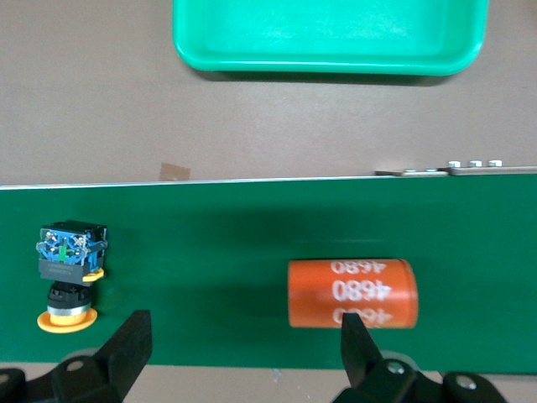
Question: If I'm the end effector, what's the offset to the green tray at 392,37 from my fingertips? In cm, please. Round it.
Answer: Right 12cm, up 19cm, forward 14cm

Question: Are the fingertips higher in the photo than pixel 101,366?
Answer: Yes

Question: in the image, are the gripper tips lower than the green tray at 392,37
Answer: Yes

